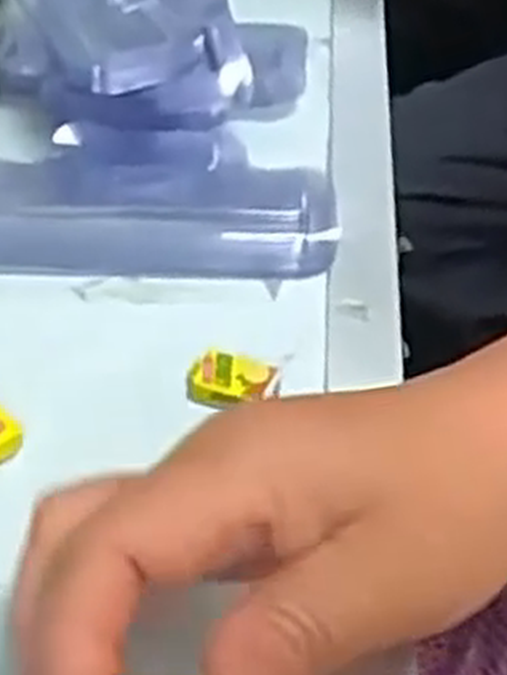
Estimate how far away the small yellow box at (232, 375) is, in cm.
36.5
